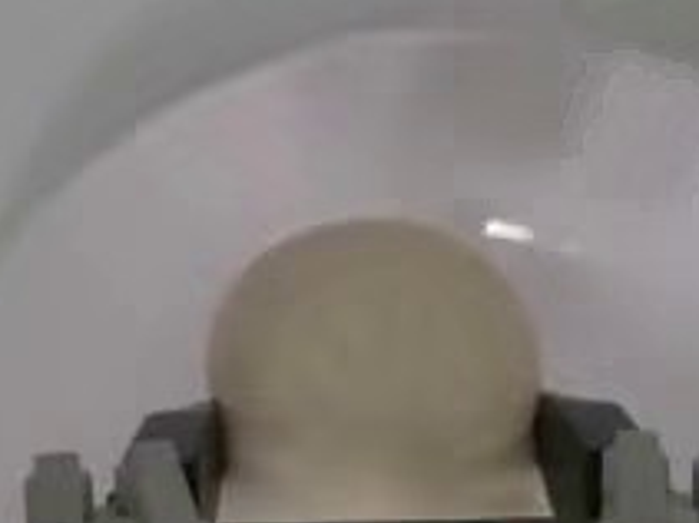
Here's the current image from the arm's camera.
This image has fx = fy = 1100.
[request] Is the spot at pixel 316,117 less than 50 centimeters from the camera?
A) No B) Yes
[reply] B
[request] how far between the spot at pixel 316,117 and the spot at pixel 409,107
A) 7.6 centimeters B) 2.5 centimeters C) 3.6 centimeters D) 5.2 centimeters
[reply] B
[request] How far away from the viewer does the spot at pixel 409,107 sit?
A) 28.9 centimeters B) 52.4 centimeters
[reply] A
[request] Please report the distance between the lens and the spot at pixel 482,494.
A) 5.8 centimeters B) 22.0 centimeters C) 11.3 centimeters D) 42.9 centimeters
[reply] B
